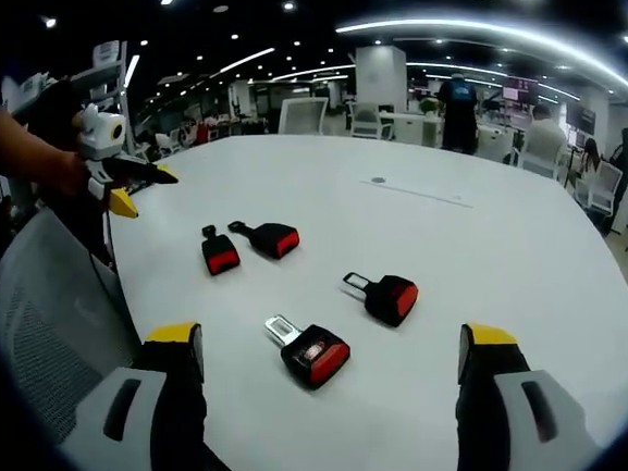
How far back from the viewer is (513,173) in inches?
25.73

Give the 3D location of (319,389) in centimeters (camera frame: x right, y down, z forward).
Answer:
(0.4, 13.8, 17.2)

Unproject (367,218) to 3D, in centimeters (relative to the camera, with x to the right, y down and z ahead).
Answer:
(9.9, -3.2, 41.9)

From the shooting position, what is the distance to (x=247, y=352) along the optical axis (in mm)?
208

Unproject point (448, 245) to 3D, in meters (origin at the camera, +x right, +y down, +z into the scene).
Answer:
(0.217, 0.017, 0.326)

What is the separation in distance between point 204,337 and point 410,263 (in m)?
0.284

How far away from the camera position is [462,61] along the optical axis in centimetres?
360.0

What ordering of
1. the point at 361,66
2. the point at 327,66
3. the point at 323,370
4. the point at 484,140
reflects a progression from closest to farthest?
1. the point at 323,370
2. the point at 484,140
3. the point at 361,66
4. the point at 327,66

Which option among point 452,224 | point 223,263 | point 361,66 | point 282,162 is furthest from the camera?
point 361,66

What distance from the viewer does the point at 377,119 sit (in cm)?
244.2

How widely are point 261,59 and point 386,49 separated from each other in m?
3.497

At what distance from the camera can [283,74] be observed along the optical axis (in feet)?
18.438

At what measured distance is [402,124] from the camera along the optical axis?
2.403 metres

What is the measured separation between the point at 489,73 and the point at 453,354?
21.970ft

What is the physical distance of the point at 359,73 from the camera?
14.522 feet

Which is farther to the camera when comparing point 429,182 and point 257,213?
point 429,182

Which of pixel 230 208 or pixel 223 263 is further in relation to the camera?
pixel 230 208

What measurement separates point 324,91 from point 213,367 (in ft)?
22.974

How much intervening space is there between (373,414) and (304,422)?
0.191 feet

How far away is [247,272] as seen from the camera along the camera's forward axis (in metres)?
0.317

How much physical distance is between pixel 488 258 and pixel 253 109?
282.12 inches

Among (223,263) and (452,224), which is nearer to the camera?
(223,263)

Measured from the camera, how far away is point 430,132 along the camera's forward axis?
7.170ft
